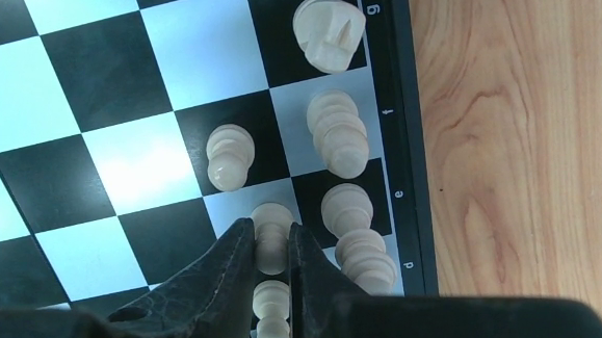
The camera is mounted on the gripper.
From fingertips to the board at (61, 51), what's the distance? No need to be exact.
Around 86 mm
